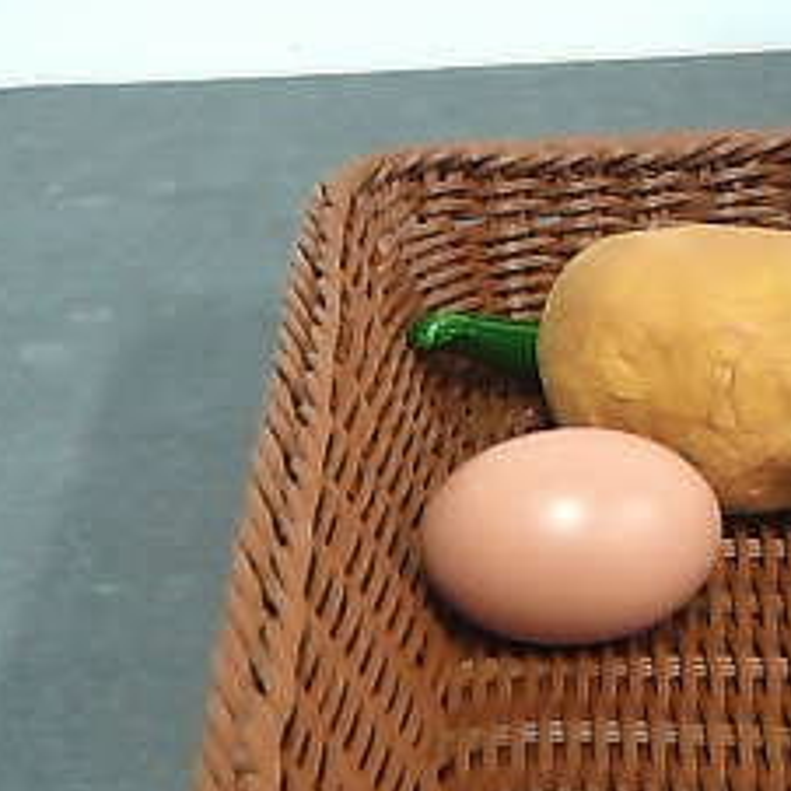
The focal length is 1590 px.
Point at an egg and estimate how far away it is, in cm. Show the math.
Pixel: (568, 537)
Edges: (421, 535), (719, 535)
Size in the image = 719 - 421 = 298 px
Real size: about 5.9 cm
Depth = focal length * real size / size in the image = 1590 * 5.9 / 298 = 31.5 cm
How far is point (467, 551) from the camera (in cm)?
30.8
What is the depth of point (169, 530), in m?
0.394
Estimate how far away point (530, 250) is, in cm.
43.2
